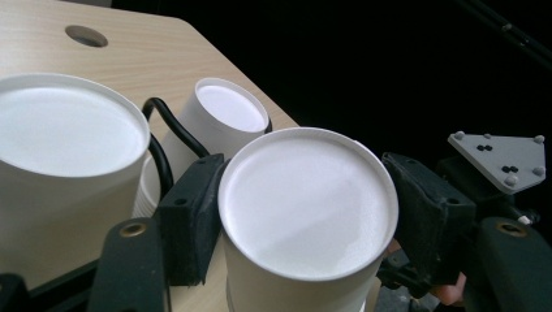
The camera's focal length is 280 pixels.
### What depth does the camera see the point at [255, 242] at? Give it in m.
0.08 metres

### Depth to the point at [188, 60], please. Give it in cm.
49 centimetres

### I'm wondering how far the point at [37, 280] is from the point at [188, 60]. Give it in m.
0.44 metres

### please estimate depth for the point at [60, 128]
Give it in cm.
10 centimetres

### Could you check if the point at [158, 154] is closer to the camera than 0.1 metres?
No

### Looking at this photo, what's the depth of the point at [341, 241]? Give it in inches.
3 inches

